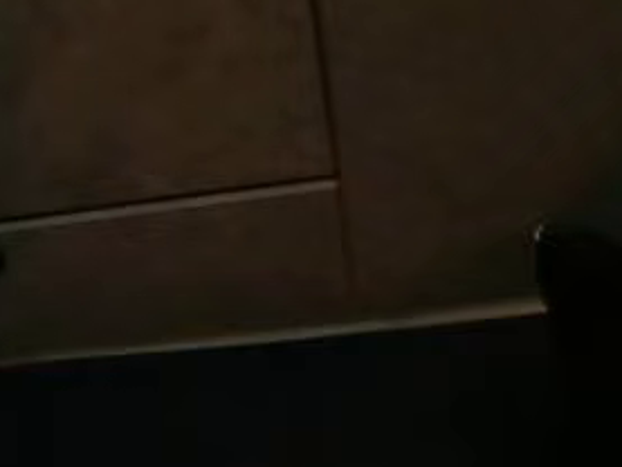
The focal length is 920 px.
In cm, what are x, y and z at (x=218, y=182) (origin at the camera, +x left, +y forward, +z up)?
(4.7, 45.9, 2.6)

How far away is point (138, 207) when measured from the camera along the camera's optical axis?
18.77 inches

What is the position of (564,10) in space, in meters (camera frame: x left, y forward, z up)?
(-0.098, 0.359, 0.087)

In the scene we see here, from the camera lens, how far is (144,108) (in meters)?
0.390

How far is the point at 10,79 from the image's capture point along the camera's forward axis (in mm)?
357

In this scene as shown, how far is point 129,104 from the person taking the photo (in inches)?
15.13

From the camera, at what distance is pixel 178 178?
1.475 feet

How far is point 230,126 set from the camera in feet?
1.346

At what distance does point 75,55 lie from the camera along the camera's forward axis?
1.140 ft

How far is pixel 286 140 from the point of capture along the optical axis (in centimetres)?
42.9

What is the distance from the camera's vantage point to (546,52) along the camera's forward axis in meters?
0.384

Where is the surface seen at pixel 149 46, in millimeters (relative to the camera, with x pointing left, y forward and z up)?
(63, 348, 73)

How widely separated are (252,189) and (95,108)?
11.2cm

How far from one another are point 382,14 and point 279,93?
0.207ft
